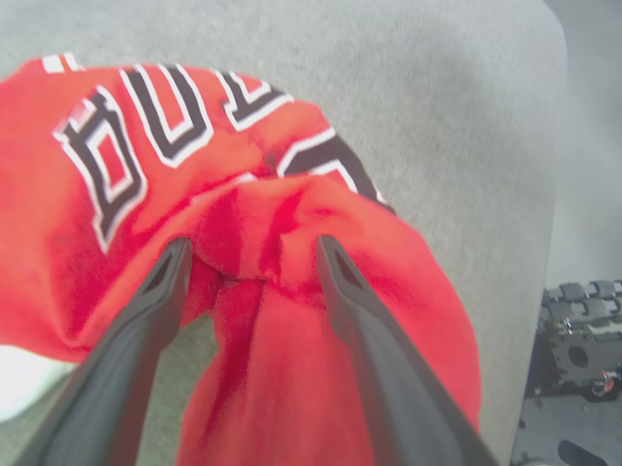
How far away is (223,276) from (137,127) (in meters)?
0.080

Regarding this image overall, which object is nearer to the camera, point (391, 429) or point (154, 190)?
point (391, 429)

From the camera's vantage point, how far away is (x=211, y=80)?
6.08 inches

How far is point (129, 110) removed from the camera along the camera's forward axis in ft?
0.445

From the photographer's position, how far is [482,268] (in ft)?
0.657

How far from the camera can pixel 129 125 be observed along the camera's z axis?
0.440 ft

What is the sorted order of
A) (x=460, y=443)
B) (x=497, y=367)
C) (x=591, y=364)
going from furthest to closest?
1. (x=591, y=364)
2. (x=497, y=367)
3. (x=460, y=443)

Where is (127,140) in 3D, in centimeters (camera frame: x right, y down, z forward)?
(-8.2, -4.2, 13.2)

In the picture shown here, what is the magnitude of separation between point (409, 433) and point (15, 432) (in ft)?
0.524

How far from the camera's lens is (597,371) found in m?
0.309

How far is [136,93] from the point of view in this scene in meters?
0.138

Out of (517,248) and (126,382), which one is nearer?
(126,382)

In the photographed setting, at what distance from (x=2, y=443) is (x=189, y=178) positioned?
0.138 m

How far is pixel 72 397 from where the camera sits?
53 mm

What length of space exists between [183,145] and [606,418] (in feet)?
1.399

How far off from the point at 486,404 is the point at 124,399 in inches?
7.03

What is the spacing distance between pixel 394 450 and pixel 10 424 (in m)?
0.157

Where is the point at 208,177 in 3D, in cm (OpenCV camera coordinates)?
(-4.6, -2.5, 13.7)

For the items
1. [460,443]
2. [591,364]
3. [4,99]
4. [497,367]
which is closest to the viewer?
[460,443]

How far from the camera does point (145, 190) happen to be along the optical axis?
0.130 m

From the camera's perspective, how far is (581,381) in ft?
1.018

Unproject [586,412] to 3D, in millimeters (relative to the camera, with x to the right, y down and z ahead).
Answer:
(252, 165, 310)

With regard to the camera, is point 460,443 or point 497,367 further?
point 497,367
